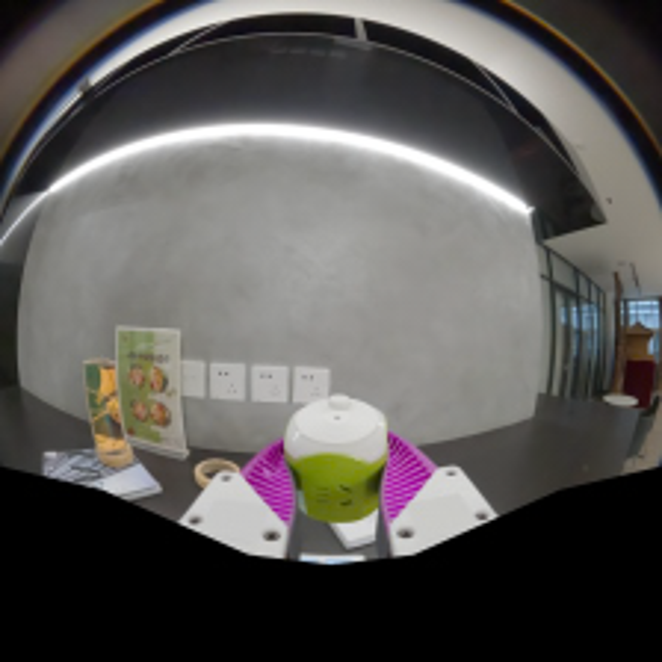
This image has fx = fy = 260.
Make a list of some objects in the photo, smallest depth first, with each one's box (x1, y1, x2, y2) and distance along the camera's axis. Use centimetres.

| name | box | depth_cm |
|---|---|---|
| tape roll | [195, 458, 239, 488] | 43.4 |
| white wall socket | [180, 361, 207, 399] | 55.7 |
| white wall socket | [210, 364, 245, 402] | 57.5 |
| white wall socket | [251, 366, 290, 402] | 59.6 |
| white wall socket | [293, 366, 331, 405] | 61.6 |

